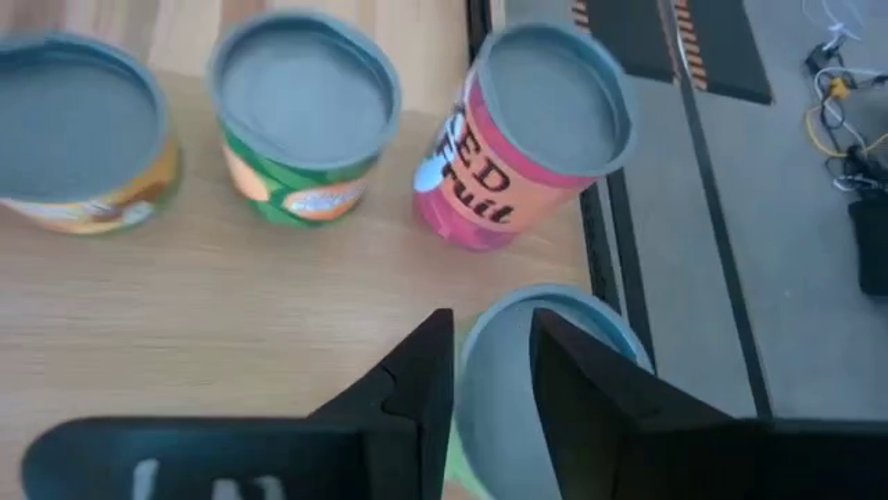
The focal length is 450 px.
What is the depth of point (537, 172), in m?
0.147
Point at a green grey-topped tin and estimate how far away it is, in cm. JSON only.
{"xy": [303, 78], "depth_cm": 15.2}
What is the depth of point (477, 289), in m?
0.217
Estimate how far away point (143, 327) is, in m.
0.165
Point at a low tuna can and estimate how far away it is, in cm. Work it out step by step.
Position in the image: (88, 140)
Opposite edges: (89, 39), (89, 232)
Size in the image = 232 - 39 = 193 px
Physical size ≈ 6.7 cm
Distance from the camera = focal length * physical size / size in the image = 450 * 6.7 / 193 = 15.6 cm
